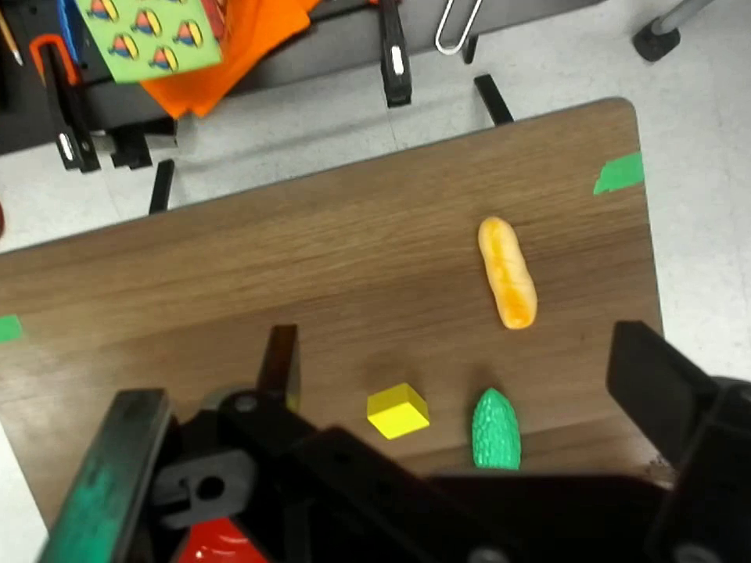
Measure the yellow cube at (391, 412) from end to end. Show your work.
True span: about 5.3 cm
Endpoints: (369, 421), (424, 401)
Span in pixels = sqrt((424 - 369)^2 + (421 - 401)^2) = 59 px
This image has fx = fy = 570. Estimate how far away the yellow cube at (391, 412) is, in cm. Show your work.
Depth = focal length * true span / span in pixels = 570 * 5.3 / 59 = 51.2 cm
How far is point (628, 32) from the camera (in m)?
1.137
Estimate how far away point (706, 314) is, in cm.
130.0
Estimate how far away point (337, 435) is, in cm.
9.8
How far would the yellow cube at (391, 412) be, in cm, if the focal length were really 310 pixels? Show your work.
Depth = focal length * true span / span in pixels = 310 * 5.3 / 59 = 27.8 cm
